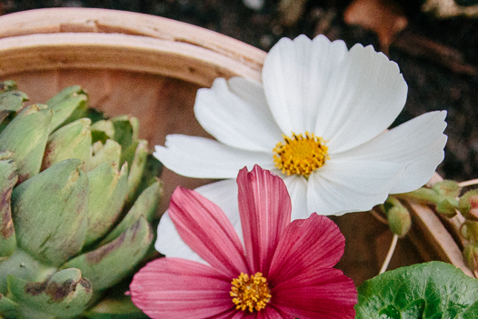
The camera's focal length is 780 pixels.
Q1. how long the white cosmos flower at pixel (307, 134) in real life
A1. 9.4 cm

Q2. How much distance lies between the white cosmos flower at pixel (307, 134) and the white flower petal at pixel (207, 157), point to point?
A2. 3.4 cm

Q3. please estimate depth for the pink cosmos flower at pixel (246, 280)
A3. 23.2 cm

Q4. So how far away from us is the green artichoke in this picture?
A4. 23.2 cm

